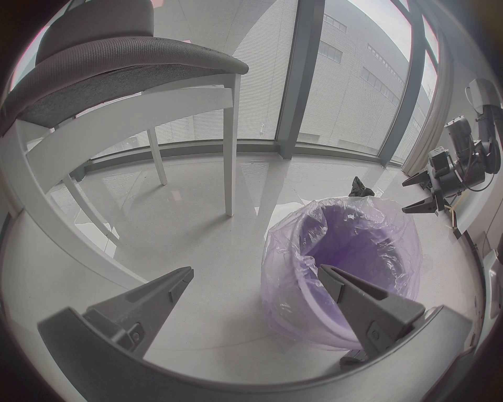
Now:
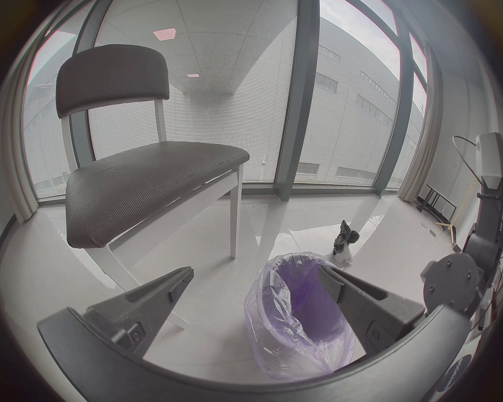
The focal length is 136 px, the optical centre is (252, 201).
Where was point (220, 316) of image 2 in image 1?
[214, 287]
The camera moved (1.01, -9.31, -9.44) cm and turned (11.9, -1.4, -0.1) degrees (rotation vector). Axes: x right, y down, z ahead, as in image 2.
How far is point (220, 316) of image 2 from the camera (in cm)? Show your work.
In image 1: (214, 287)
Lens distortion: too large to triangulate
Depth ≈ 36.2 cm
